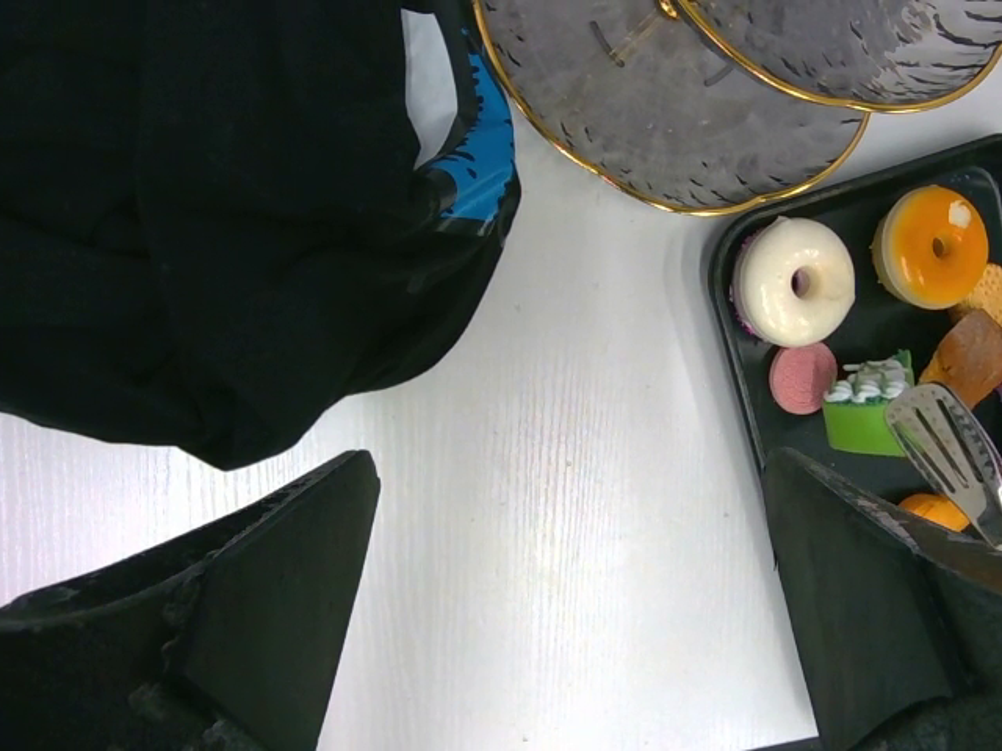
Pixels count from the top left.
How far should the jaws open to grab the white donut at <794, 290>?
Roughly 7.0 cm.
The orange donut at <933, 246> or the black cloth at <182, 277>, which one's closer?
That would be the black cloth.
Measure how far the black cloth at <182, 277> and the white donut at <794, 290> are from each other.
That's roughly 29.3 cm.
